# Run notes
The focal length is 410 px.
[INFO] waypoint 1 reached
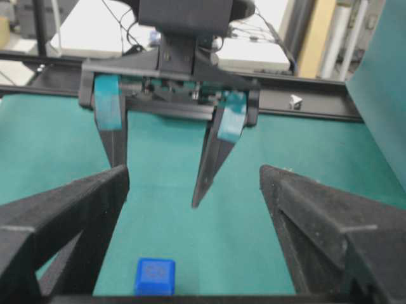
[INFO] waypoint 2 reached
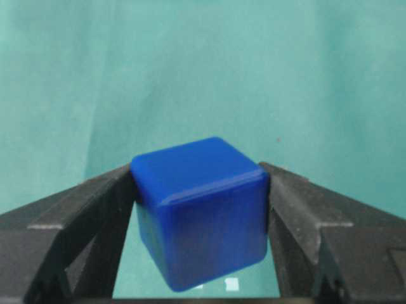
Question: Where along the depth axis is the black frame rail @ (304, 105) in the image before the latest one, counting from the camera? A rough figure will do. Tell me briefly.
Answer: Looks like 838 millimeters.

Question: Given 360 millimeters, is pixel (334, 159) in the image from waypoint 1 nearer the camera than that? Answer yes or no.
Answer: no

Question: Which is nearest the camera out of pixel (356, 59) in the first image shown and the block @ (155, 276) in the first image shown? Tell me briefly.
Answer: The block @ (155, 276) in the first image shown, it seems.

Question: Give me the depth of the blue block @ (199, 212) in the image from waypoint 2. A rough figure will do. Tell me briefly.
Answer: It's about 127 millimeters away.

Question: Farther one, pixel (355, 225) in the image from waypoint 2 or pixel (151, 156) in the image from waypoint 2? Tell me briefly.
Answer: Pixel (151, 156) in the image from waypoint 2 is further.

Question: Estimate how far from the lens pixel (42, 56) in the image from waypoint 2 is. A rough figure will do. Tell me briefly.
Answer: Somewhere near 287 millimeters.

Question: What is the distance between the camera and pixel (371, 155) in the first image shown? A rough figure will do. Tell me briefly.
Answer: It's roughly 726 millimeters from the lens.

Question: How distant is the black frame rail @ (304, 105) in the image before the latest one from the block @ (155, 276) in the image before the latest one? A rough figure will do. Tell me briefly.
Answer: It's about 552 millimeters.

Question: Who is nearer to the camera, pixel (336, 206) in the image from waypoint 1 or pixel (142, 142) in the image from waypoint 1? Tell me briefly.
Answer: Pixel (336, 206) in the image from waypoint 1 is closer.

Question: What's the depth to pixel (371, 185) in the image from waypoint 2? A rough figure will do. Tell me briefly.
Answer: 258 millimeters from the camera.

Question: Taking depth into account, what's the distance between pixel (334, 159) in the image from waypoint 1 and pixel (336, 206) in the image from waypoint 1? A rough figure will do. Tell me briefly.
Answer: About 627 millimeters apart.

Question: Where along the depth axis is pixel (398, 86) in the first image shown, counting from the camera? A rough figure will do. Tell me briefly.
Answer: About 705 millimeters from the camera.

